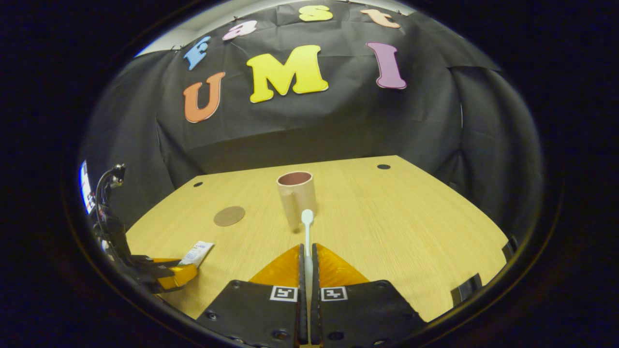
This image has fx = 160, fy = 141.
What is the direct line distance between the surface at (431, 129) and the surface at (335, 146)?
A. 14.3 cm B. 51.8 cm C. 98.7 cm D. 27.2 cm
B. 51.8 cm
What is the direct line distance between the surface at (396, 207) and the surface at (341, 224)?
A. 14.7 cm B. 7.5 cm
A. 14.7 cm
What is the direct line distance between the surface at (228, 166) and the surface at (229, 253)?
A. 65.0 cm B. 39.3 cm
A. 65.0 cm
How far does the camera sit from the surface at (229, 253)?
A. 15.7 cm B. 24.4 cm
B. 24.4 cm
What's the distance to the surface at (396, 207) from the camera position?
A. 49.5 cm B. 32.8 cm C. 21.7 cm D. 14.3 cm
B. 32.8 cm
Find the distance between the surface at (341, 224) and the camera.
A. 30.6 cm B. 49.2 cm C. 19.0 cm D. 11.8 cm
A. 30.6 cm
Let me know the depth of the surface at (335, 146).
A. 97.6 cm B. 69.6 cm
B. 69.6 cm
